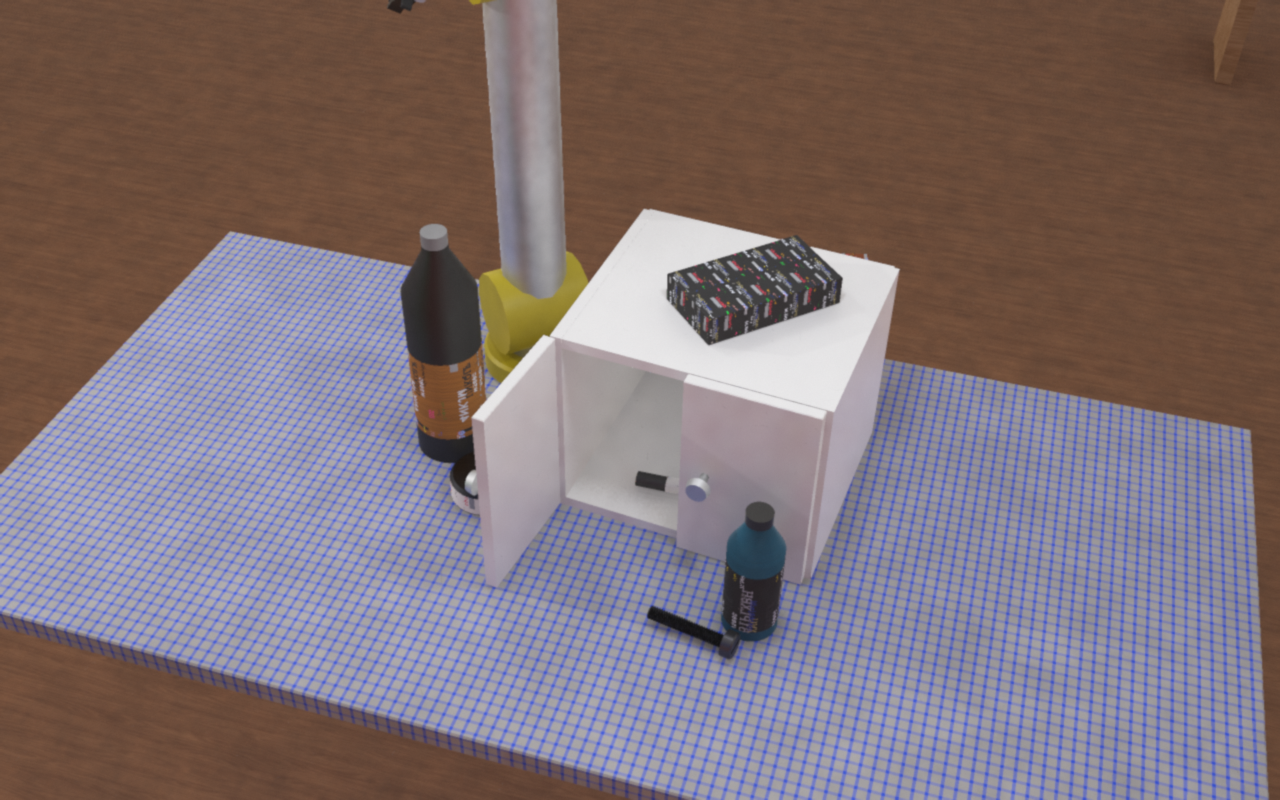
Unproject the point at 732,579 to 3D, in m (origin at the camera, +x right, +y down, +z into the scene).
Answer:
(0.097, 0.188, 1.447)

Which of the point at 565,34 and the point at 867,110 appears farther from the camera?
the point at 565,34

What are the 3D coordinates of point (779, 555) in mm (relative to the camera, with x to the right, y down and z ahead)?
(144, 160, 1426)

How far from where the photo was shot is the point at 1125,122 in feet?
13.499

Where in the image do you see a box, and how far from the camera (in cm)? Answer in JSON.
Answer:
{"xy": [753, 289], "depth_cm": 149.5}

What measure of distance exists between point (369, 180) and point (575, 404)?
7.891 feet

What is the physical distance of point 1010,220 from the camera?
3707mm

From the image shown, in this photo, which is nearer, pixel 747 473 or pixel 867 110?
pixel 747 473

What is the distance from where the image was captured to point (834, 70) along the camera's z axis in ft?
14.226

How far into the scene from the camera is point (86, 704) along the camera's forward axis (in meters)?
2.478

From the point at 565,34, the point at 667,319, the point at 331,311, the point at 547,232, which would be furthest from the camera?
the point at 565,34

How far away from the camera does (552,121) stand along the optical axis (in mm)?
1597

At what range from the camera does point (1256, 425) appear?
121.78 inches

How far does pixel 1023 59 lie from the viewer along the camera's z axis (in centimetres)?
441.0

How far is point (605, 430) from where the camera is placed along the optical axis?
67.67 inches

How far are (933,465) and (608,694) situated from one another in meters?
0.529

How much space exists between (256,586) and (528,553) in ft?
1.001

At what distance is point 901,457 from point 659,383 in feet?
1.063
